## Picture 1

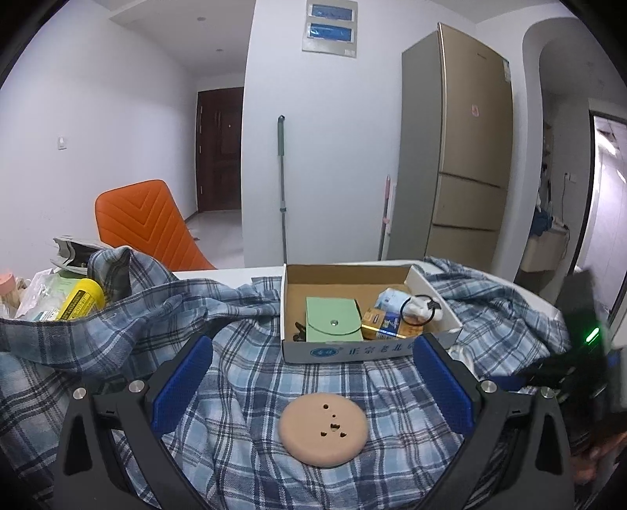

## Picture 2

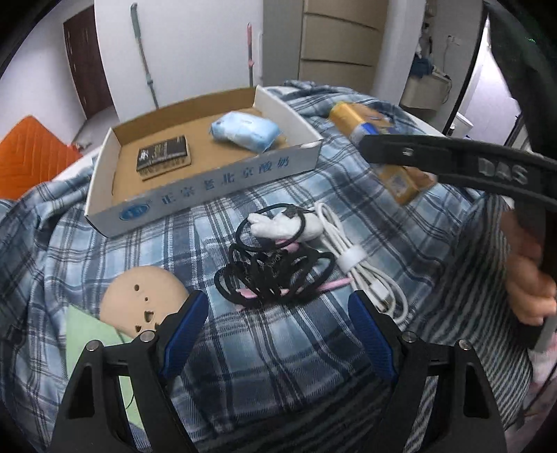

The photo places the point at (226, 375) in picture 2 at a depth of 11.7 cm.
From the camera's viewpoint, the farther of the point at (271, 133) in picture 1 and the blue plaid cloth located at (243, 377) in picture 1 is the point at (271, 133) in picture 1.
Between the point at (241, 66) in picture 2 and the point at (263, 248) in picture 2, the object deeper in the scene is the point at (241, 66) in picture 2.
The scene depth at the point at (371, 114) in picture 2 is 13.9 cm.
